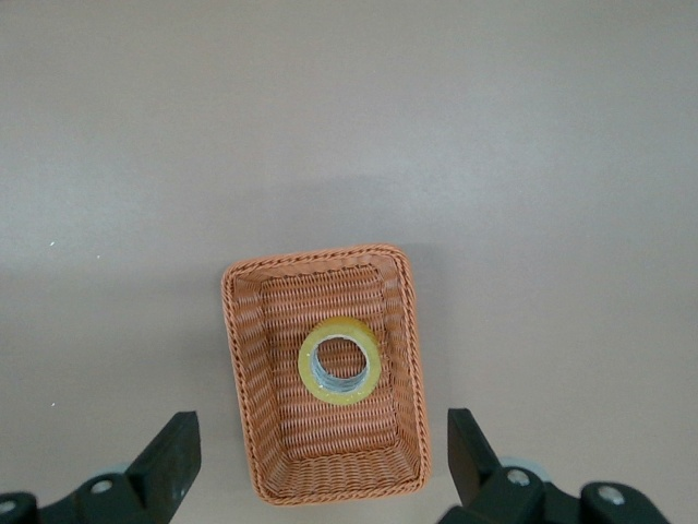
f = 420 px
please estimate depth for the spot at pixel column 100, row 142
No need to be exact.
approximately 584 millimetres
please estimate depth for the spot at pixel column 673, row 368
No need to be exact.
approximately 591 millimetres
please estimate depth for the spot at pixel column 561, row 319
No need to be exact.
approximately 589 millimetres
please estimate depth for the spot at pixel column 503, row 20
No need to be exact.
approximately 552 millimetres
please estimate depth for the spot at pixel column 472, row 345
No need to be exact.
approximately 598 millimetres
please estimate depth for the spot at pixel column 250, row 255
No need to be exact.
approximately 592 millimetres
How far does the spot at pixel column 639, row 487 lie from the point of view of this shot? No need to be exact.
approximately 606 millimetres
